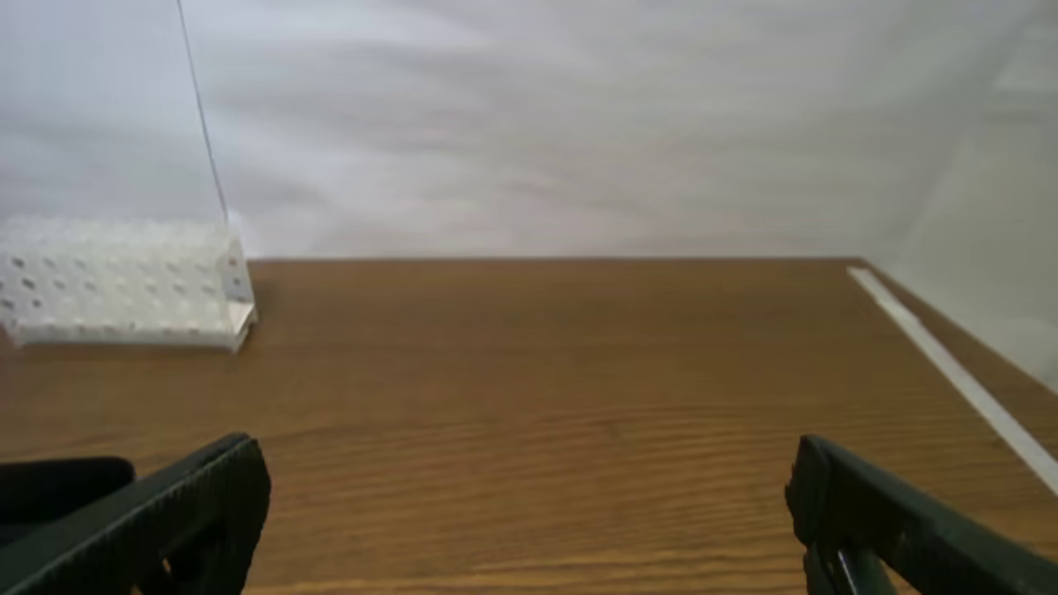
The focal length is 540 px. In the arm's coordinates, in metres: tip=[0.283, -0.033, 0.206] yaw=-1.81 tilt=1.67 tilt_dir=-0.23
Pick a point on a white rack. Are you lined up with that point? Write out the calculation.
White rack: pixel (129, 281)
Going straight down, the gripper lands: below the picture
Error right in the picture: about -0.322 m
Error up in the picture: about 0.277 m
Picture right, in the arm's axes = (cos(yaw), sin(yaw)) = (cos(-1.81), sin(-1.81)) = (-0.237, -0.972)
Picture up, in the arm's axes = (-sin(yaw), cos(yaw)) = (0.972, -0.237)
Move = error right * picture right + error up * picture up = -0.322 * (-0.237, -0.972) + 0.277 * (0.972, -0.237) = (0.346, 0.247) m
New position = tip + move = (0.283, -0.033) + (0.346, 0.247) = (0.629, 0.214) m
Length of the move = sqrt(0.346^2 + 0.247^2) = 0.425 m
Lined up (within 0.02 m)? 0.425 >= 0.02, so no
